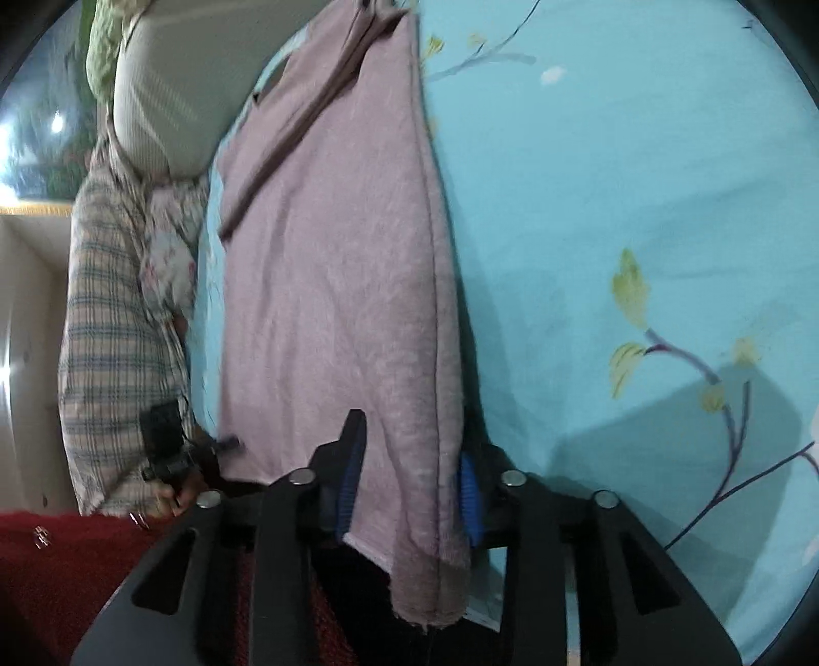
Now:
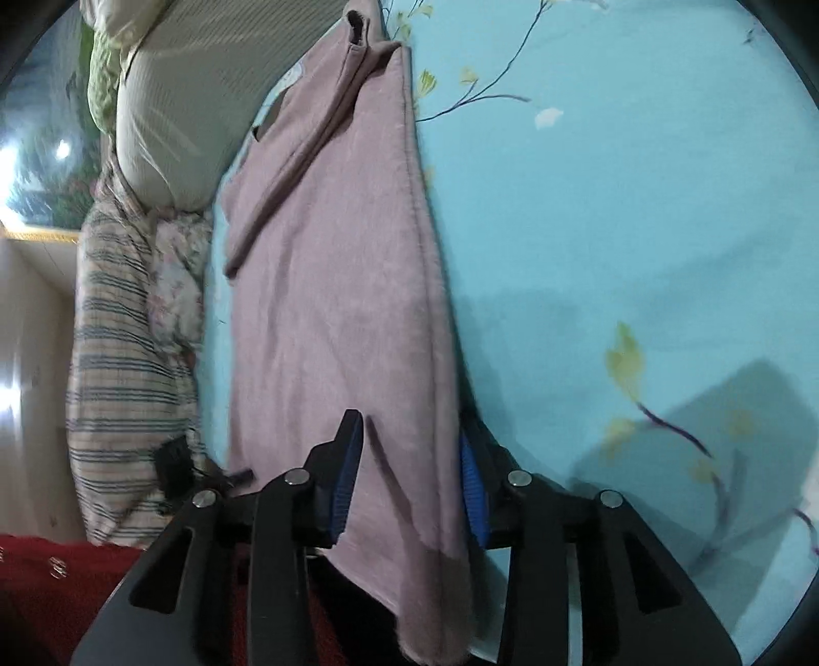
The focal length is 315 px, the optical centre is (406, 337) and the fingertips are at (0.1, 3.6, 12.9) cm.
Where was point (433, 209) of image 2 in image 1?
[438, 156]
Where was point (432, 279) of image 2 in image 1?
[437, 222]
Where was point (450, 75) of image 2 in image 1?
[458, 38]
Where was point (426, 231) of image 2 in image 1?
[431, 175]
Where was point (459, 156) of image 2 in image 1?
[466, 108]
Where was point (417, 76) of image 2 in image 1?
[424, 39]
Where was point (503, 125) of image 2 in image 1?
[509, 81]
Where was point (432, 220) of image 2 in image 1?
[437, 166]
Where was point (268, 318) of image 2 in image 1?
[262, 277]
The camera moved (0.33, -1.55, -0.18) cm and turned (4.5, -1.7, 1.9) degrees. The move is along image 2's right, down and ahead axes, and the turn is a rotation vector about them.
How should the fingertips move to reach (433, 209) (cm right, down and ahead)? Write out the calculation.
Same point in image 1: (438, 156)
Lens distortion: too large to triangulate
Depth by eye ≈ 14.0 cm
Right of the camera ≈ 1.2 cm
Down from the camera ≈ -6.0 cm
From the fingertips = (right, down, depth) - fingertips = (1.2, -6.0, 14.0) - (0.1, 3.6, 12.9) = (1.1, -9.6, 1.1) cm
Would closing now pinch that exact spot? no
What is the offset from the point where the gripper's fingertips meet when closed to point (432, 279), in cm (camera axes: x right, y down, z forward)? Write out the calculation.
Same point in image 1: (437, 222)
Lens distortion: too large to triangulate
Depth by eye ≈ 12.9 cm
Right of the camera = (x - centre x) × depth / focal length = (432 - 406) × 12.9 / 315 = 1.1 cm
Down from the camera = (y - centre y) × depth / focal length = (279 - 337) × 12.9 / 315 = -2.4 cm
From the fingertips = (right, down, depth) - fingertips = (1.1, -2.4, 12.9) - (0.1, 3.6, 12.9) = (1.0, -6.0, 0.0) cm
Would closing now pinch that exact spot? no
